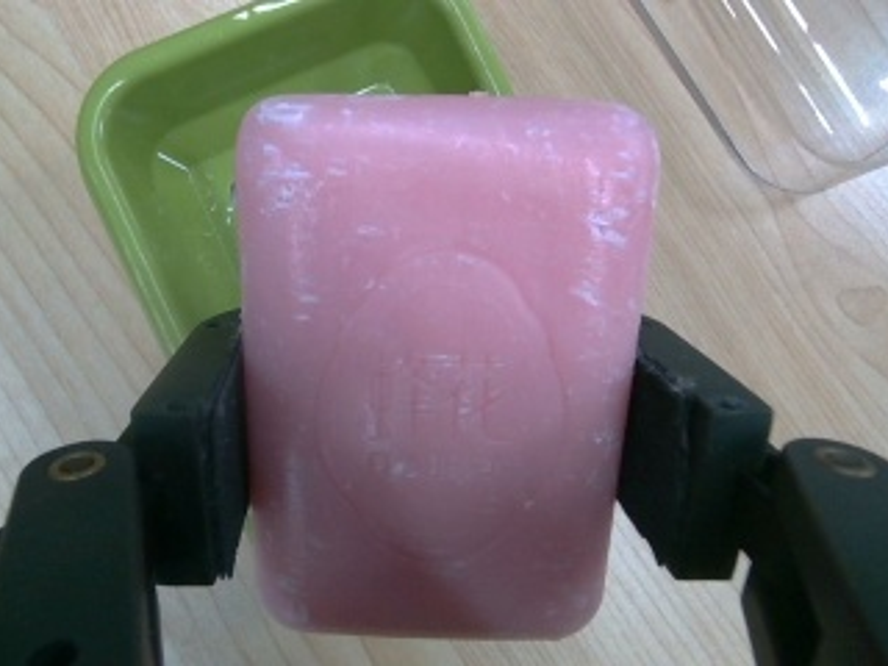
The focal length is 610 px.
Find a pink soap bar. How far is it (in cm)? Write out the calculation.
Location: (445, 362)
Endpoints: (244, 361), (630, 372)
Apparent size = √((630 − 244)² + (372 − 361)²) = 386 px
True size ≈ 4.9 cm
Distance from the camera = focal length × true size ÷ apparent size = 610 × 4.9 ÷ 386 = 7.7 cm
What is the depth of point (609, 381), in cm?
7.5
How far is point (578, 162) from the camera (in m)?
0.067
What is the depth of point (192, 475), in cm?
6.9
